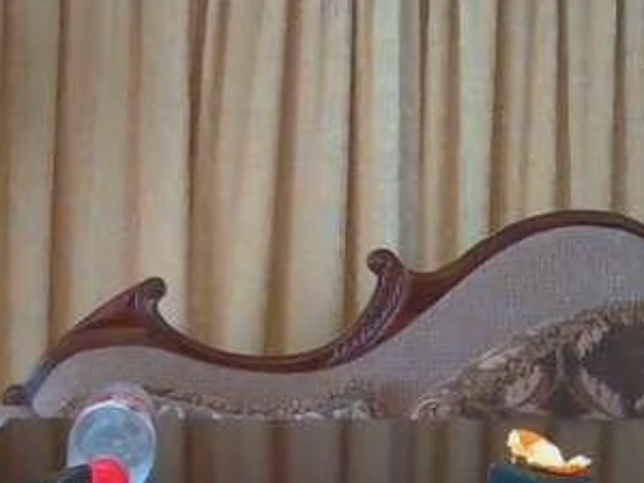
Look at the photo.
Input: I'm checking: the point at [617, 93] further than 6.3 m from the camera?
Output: No.
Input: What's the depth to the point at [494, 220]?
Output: Approximately 2.71 m.
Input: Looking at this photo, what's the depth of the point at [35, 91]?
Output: Approximately 2.45 m.
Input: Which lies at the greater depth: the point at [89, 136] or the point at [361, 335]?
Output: The point at [89, 136].
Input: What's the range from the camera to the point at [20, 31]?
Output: Approximately 2.44 m.
